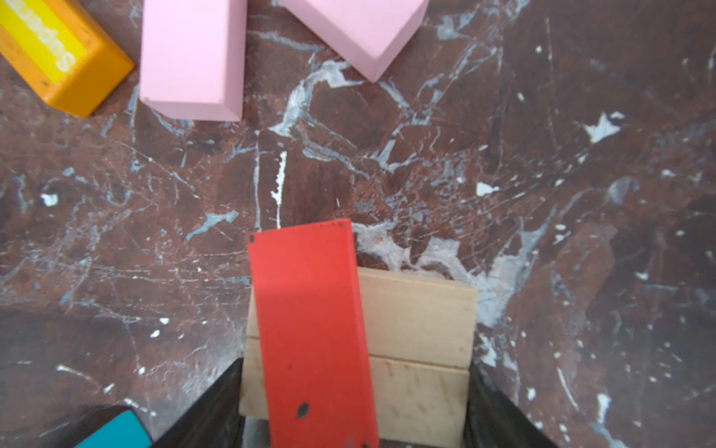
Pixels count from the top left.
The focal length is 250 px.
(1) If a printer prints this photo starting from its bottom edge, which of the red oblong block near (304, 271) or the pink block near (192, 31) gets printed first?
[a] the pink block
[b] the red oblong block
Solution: [b]
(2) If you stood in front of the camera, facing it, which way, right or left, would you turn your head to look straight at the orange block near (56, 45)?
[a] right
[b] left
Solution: [a]
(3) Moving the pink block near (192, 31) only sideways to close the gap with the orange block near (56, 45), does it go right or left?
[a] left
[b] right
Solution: [a]
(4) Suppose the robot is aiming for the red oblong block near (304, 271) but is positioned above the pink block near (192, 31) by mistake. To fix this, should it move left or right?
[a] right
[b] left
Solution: [a]
